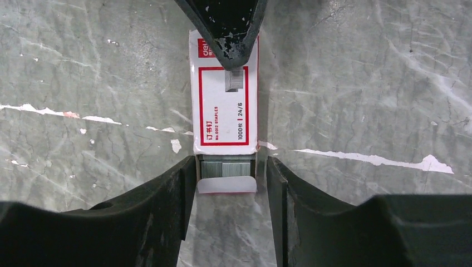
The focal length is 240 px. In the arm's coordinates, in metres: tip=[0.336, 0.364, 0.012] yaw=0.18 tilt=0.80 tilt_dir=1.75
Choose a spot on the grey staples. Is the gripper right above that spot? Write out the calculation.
Grey staples: at (225, 168)
Spot straight below the gripper: (231, 162)
Gap right in the image ~ -0.003 m
Gap up in the image ~ -0.002 m
Image right, in the arm's axes = (cos(yaw), sin(yaw)) = (cos(0.18), sin(0.18)) = (0.984, 0.179)
Image up, in the arm's axes = (-sin(yaw), cos(yaw)) = (-0.179, 0.984)
Move = gap right * image right + gap up * image up = -0.003 * (0.984, 0.179) + (-0.002) * (-0.179, 0.984) = (-0.003, -0.003) m
Target = tip + move = (0.336, 0.364) + (-0.003, -0.003) = (0.333, 0.361) m
Distance to move = sqrt((-0.003)**2 + (-0.003)**2) = 0.004 m
Lined up (within 0.02 m)? 0.004 < 0.02, so yes
